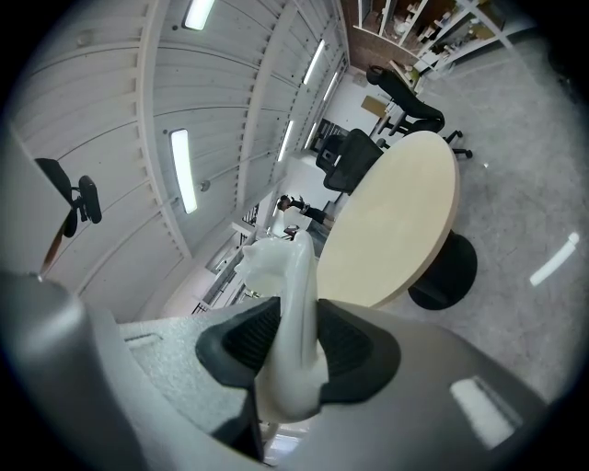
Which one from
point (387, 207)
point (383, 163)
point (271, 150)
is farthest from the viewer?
point (271, 150)

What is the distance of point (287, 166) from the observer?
411.1cm

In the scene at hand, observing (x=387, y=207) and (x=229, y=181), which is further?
(x=229, y=181)

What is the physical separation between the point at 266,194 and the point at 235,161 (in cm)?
161.9

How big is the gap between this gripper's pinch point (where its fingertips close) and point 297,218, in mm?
2581

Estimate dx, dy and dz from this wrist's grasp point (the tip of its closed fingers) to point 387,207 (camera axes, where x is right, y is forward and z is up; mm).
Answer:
(276, 270, 127)

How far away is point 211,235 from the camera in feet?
7.706

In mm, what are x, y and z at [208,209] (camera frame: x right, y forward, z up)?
(-1509, 2070, 377)

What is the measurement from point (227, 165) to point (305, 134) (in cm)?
314.0

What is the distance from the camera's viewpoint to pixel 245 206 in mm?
3080

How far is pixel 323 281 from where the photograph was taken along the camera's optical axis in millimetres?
577

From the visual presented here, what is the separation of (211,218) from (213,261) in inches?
208.76

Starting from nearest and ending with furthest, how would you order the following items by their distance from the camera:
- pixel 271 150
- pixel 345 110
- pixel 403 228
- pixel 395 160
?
pixel 403 228, pixel 395 160, pixel 271 150, pixel 345 110

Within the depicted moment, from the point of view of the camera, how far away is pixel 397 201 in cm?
33.9

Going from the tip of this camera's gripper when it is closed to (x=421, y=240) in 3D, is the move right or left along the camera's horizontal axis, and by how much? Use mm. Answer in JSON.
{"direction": "right", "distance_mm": 226}

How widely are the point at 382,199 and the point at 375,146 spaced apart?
449 millimetres

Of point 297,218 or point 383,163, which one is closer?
point 383,163

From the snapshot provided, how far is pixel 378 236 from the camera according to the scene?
35.5cm

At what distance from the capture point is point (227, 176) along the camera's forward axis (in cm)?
212.7

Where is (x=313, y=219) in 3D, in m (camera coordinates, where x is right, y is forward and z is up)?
(0.290, 2.746, 0.249)

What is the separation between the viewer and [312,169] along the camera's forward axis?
4.047m

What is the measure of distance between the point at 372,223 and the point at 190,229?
2395 mm

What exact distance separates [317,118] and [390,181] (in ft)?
16.224

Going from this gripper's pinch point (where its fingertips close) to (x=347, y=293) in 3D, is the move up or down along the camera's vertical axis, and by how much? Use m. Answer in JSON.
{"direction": "down", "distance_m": 0.120}

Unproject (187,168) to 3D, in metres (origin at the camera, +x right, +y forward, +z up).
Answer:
(-1.038, 1.026, 0.588)

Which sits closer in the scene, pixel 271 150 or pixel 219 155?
pixel 219 155

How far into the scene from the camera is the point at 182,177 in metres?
1.027
